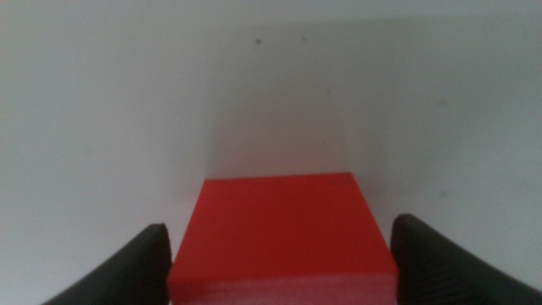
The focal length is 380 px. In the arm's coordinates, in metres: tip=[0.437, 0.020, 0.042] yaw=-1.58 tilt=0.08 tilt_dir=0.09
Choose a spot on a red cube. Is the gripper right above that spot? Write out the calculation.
Red cube: pixel (284, 233)
Where the gripper would land: (287, 246)
Error right in the picture ~ -0.001 m
Error up in the picture ~ 0.009 m
Picture right, in the arm's axes = (cos(yaw), sin(yaw)) = (cos(-1.58), sin(-1.58)) = (-0.009, -1.000)
Picture up, in the arm's axes = (-sin(yaw), cos(yaw)) = (1.000, -0.009)
Move = error right * picture right + error up * picture up = -0.001 * (-0.009, -1.000) + 0.009 * (1.000, -0.009) = (0.009, 0.001) m
Target = tip + move = (0.437, 0.020) + (0.009, 0.001) = (0.446, 0.021) m
Distance to move = sqrt(0.009**2 + 0.001**2) = 0.009 m
Lined up (within 0.02 m)? 0.009 < 0.02, so yes
